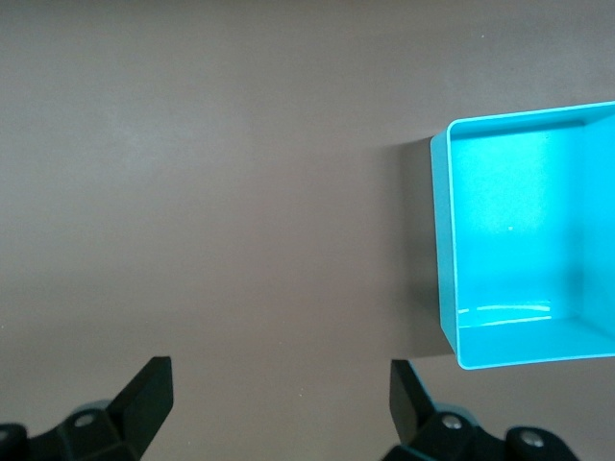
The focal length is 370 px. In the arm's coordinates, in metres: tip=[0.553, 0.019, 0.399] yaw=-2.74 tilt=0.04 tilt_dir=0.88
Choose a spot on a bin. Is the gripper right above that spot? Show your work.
Bin: pixel (443, 240)
Spot straight below the gripper: (310, 235)
Offset right in the picture ≈ 0.187 m
Offset up in the picture ≈ -0.002 m
Picture right, in the arm's axes = (cos(yaw), sin(yaw)) = (cos(-2.74), sin(-2.74)) = (-0.920, -0.391)
Picture up, in the arm's axes = (-sin(yaw), cos(yaw)) = (0.391, -0.920)
Move = offset right × picture right + offset up × picture up = 0.187 × (-0.920, -0.391) + (-0.002) × (0.391, -0.920) = (-0.173, -0.071) m
New position = tip + move = (0.553, 0.019) + (-0.173, -0.071) = (0.380, -0.052) m
Length of the move = √((-0.173)² + (-0.071)²) = 0.187 m
Lined up (within 0.02 m)? 0.187 ≥ 0.02, so no
